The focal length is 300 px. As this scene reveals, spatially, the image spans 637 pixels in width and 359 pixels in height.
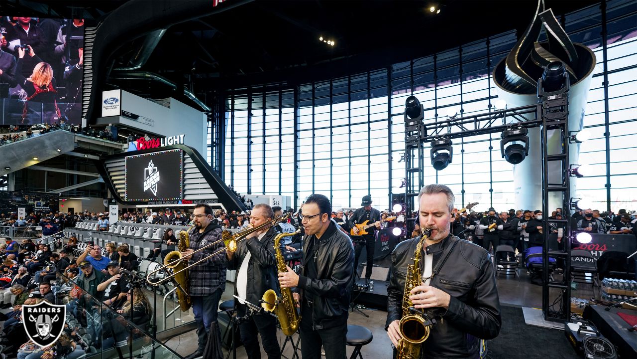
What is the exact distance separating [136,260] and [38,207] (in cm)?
2125

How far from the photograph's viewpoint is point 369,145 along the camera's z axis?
16766 mm

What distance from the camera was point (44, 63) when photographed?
19531mm

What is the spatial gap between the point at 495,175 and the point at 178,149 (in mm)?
14842

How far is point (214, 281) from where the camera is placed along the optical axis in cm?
341

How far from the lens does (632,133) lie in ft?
34.2

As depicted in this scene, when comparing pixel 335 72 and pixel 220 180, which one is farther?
pixel 335 72

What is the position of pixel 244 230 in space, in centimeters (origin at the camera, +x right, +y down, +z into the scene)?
(-69, 47, 278)

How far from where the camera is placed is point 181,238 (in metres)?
3.42

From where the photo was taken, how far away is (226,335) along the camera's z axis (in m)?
3.59

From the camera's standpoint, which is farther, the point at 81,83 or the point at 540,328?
the point at 81,83

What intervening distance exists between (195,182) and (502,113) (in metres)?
13.3

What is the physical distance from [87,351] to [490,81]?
15.5 m

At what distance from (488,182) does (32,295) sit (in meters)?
14.6

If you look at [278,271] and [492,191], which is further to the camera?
[492,191]

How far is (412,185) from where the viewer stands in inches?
243

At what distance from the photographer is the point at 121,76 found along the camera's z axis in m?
20.2

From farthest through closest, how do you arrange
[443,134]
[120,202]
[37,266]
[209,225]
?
1. [120,202]
2. [37,266]
3. [443,134]
4. [209,225]

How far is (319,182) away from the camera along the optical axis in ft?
60.1

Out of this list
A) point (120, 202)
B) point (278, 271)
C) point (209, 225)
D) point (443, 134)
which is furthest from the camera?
point (120, 202)

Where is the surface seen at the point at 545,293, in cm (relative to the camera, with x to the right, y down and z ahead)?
(337, 169, 443)

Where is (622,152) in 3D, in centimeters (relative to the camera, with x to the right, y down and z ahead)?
(1074, -96, 1055)

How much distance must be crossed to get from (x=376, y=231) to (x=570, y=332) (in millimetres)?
5020
